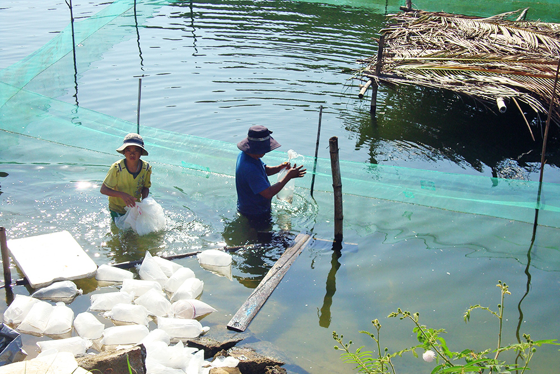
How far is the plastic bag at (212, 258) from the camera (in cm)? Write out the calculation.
Edges: (196, 255), (232, 259)
Real size: about 37.2 cm
Size in the image = sqrt((232 - 196)^2 + (259 - 255)^2) = 36 px
Focal length: about 460 px
Depth = focal length * real size / size in the image = 460 * 37.2 / 36 = 475.3 cm
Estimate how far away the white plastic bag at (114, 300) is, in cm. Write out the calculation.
Edges: (91, 303), (133, 298)
Real size: about 36.9 cm
Size in the image = sqrt((133 - 91)^2 + (303 - 298)^2) = 42 px
Depth = focal length * real size / size in the image = 460 * 36.9 / 42 = 404.1 cm
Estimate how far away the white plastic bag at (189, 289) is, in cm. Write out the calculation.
Edges: (195, 277), (173, 301)
Real size: about 29.8 cm
Size in the image = sqrt((195 - 173)^2 + (301 - 277)^2) = 33 px
Depth = focal length * real size / size in the image = 460 * 29.8 / 33 = 415.4 cm
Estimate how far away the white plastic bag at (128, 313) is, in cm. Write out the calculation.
Edges: (104, 313), (148, 315)
Real size: about 36.5 cm
Size in the image = sqrt((148 - 104)^2 + (315 - 313)^2) = 44 px
Depth = focal length * real size / size in the image = 460 * 36.5 / 44 = 381.6 cm
